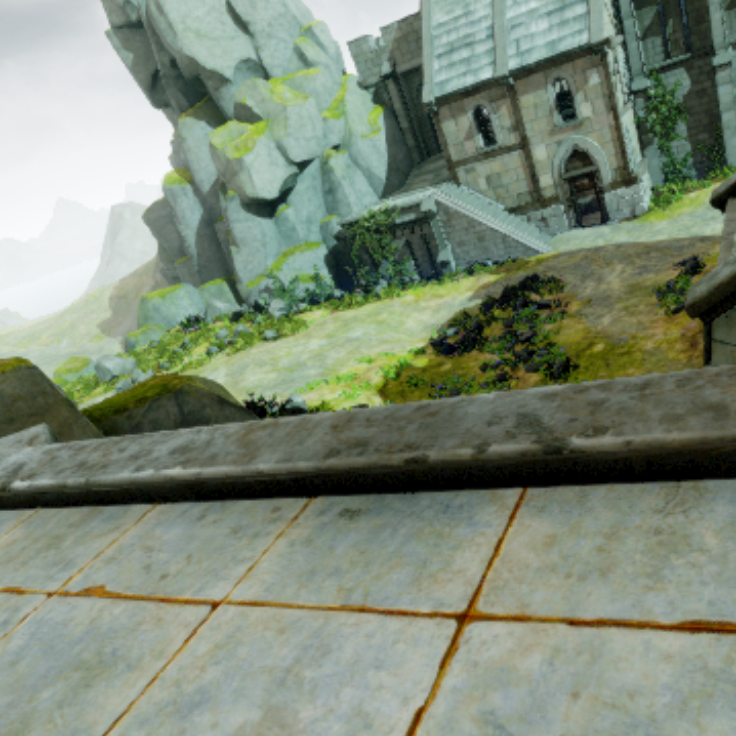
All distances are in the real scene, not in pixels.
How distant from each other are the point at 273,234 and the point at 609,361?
75.9 feet

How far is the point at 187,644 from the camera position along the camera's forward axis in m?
2.95

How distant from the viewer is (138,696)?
2767mm

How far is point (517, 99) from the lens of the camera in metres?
29.8

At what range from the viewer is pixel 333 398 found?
777 inches

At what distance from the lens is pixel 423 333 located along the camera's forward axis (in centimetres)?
2608

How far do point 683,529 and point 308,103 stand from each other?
36.2 meters

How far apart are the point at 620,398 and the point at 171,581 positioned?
2446 millimetres

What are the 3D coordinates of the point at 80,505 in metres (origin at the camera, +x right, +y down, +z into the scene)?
(-1.91, 0.95, 4.80)

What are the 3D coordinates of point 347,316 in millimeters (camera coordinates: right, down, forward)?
(-676, -2119, 28542)

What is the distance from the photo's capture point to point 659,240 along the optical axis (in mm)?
25135

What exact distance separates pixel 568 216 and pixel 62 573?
3035 centimetres

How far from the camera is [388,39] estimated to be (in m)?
36.4

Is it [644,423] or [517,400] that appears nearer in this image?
[644,423]

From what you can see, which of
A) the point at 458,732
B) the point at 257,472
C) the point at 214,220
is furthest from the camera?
the point at 214,220

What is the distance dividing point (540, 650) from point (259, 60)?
39.3 m

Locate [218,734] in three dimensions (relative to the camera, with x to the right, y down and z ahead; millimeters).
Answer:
(-520, 1314, 2377)

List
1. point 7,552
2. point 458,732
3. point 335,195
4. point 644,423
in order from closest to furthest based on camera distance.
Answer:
point 458,732 < point 644,423 < point 7,552 < point 335,195

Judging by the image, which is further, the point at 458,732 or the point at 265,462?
the point at 265,462

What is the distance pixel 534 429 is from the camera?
299 centimetres

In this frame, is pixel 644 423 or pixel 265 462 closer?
pixel 644 423

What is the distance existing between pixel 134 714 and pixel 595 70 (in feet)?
100

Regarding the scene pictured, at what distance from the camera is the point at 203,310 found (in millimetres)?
37811
